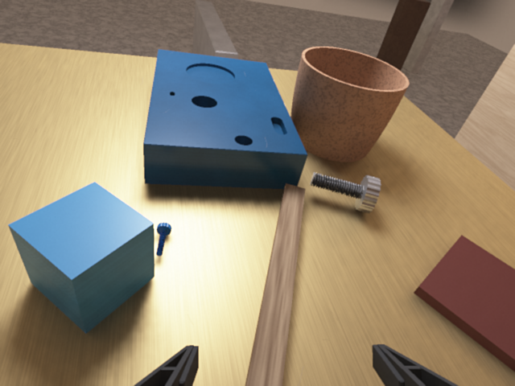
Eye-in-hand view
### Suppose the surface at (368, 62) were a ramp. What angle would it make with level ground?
89°

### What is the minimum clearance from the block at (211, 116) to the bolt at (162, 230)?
4.8 centimeters

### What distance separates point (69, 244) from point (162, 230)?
6.9 centimeters

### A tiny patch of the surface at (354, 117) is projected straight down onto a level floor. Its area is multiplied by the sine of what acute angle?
4°

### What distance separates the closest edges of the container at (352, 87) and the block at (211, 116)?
1.0 centimeters

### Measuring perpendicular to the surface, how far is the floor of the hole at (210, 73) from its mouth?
0.3 centimeters

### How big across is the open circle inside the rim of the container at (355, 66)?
9.4 centimeters

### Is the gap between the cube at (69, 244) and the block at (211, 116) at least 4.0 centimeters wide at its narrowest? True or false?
true

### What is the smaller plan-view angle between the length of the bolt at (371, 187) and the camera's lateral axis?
12°

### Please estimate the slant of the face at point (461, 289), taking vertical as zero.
90°

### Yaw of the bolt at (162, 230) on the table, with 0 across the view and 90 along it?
87°

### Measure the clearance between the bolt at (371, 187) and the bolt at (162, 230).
11.3 centimeters

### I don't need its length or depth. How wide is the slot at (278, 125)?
1.0 centimeters

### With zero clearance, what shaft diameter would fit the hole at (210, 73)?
4.9 centimeters

